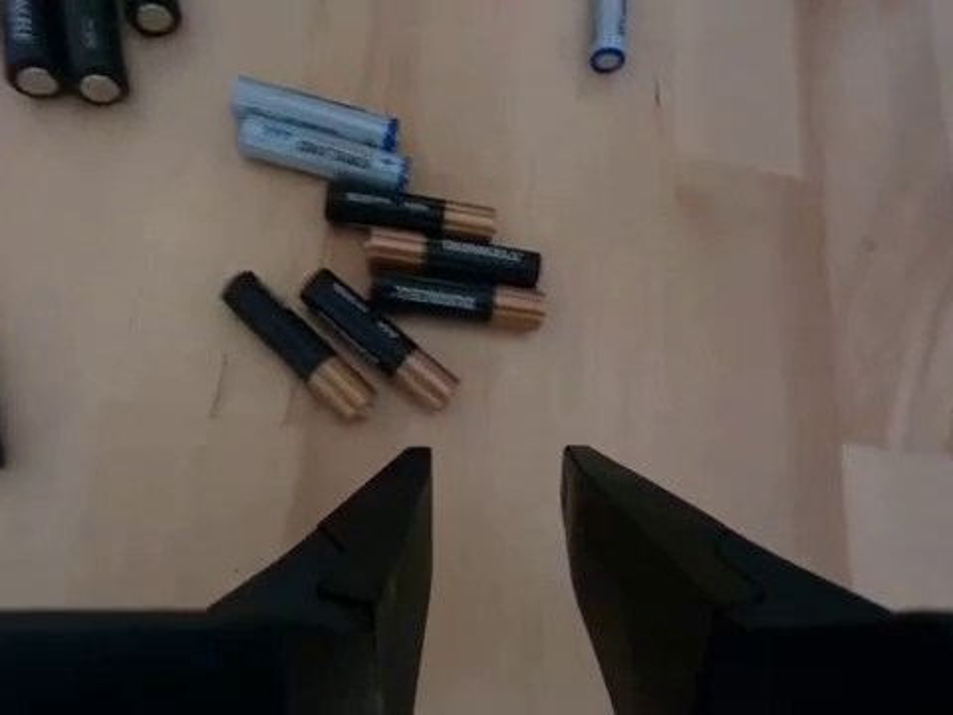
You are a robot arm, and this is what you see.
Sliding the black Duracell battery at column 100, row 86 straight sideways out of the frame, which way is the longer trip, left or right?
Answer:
Right.
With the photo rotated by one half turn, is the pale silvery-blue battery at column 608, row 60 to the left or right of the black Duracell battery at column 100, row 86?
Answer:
Left.
